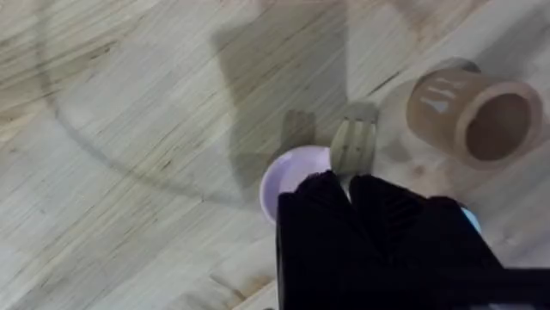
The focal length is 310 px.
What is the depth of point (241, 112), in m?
0.23
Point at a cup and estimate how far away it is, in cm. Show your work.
Position in the image: (457, 108)
Opposite edges: (463, 162), (484, 75)
Span in pixels = √((484 - 463)² + (162 - 75)²) = 89 px
Physical span ≈ 5.6 cm
Distance from the camera = focal length · physical span / span in pixels = 310 · 5.6 / 89 = 19.5 cm
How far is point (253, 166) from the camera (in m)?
0.24
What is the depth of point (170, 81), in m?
0.21
